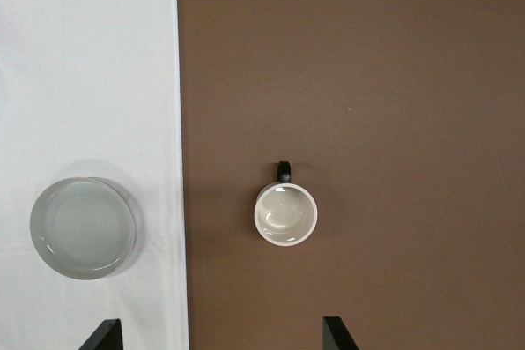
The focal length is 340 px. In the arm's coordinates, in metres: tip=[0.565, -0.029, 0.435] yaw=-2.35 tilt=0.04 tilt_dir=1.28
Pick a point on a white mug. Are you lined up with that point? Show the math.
White mug: at (286, 215)
Where the gripper would land: (244, 200)
Gap right in the image ≈ 0.072 m
Gap up in the image ≈ -0.026 m
Image right, in the arm's axes = (cos(yaw), sin(yaw)) = (cos(-2.35), sin(-2.35)) = (-0.703, -0.711)
Image up, in the arm's axes = (-sin(yaw), cos(yaw)) = (0.711, -0.703)
Move = gap right × image right + gap up × image up = 0.072 × (-0.703, -0.711) + (-0.026) × (0.711, -0.703) = (-0.069, -0.033) m
New position = tip + move = (0.565, -0.029) + (-0.069, -0.033) = (0.496, -0.062) m
Distance to move = √((-0.069)² + (-0.033)²) = 0.076 m
Lined up (within 0.02 m)? 0.076 ≥ 0.02, so no
